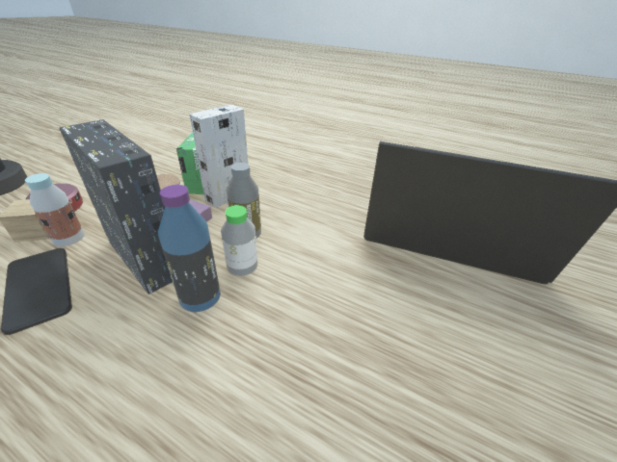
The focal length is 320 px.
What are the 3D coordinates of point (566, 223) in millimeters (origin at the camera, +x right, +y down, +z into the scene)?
(353, -10, 434)

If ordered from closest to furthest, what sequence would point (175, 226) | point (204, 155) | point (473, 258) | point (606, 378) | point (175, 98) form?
point (175, 226), point (606, 378), point (473, 258), point (204, 155), point (175, 98)

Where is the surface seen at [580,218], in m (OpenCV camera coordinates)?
(0.363, -0.017, 0.422)

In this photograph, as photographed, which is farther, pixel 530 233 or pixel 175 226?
pixel 530 233

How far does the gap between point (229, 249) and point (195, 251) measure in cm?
9.0

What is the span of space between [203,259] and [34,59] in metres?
2.223

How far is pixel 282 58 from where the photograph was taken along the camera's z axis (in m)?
2.134

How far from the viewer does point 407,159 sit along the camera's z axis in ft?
1.488

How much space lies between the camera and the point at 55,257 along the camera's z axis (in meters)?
0.508

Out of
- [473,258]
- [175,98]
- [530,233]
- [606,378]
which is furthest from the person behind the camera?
[175,98]

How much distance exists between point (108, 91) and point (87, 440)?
141.1 centimetres

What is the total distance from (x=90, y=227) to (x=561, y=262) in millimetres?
793

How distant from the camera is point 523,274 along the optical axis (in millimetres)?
514

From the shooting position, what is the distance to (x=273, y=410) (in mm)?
344

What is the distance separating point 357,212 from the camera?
66.3 centimetres

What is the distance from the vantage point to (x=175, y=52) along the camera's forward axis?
215.1 cm

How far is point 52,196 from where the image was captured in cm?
49.9

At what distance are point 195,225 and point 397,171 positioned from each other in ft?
0.969

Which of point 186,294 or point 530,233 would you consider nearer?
point 186,294

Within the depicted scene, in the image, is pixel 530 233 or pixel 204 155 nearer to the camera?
pixel 530 233

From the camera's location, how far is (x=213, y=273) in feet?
1.412

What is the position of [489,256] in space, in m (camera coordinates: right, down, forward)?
(0.293, 0.041, 0.513)

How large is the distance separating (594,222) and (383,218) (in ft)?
0.913
